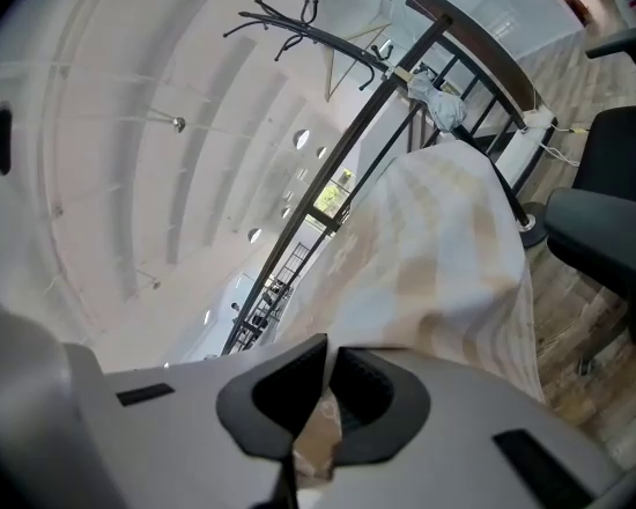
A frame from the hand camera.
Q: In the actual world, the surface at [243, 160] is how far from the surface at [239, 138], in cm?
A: 63.1 centimetres
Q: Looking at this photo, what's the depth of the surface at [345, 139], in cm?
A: 82.1 centimetres
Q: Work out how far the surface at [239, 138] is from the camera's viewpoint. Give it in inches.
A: 140.3 inches
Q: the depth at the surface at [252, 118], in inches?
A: 133.9 inches
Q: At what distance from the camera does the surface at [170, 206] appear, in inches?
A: 122.3 inches
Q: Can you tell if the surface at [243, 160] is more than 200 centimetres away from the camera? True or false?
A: true
